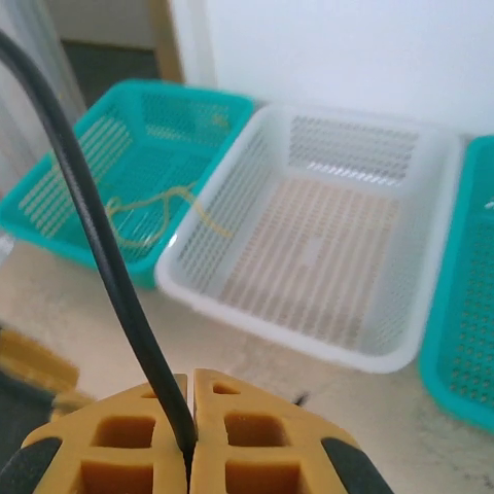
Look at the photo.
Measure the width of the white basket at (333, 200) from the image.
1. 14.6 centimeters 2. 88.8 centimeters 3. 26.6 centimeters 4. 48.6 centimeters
3. 26.6 centimeters
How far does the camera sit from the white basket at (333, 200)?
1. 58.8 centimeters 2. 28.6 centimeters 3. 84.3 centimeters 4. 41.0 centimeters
1. 58.8 centimeters
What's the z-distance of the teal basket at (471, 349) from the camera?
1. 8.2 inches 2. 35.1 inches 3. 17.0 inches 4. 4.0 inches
3. 17.0 inches
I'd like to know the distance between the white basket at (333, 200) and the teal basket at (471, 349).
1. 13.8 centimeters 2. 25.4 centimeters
2. 25.4 centimeters
